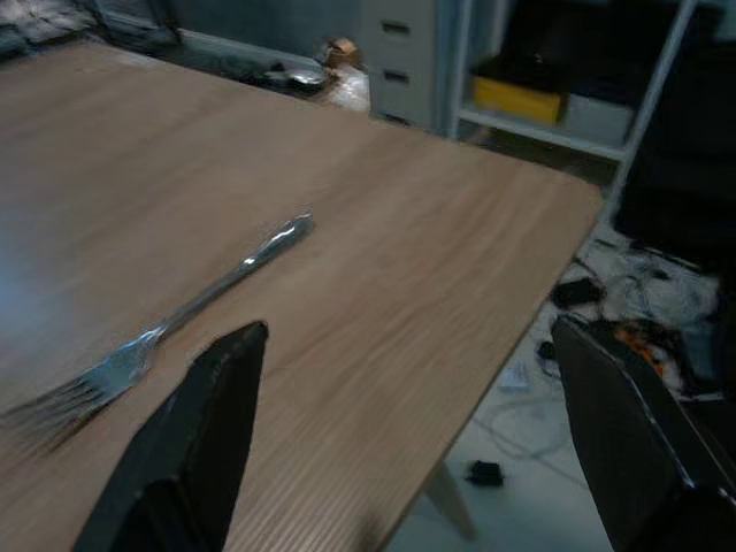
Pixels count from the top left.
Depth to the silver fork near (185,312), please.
9.0in.
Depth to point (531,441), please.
35.1in.
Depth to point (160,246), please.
10.6in.
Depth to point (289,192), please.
11.7in.
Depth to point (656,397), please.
2.9in.
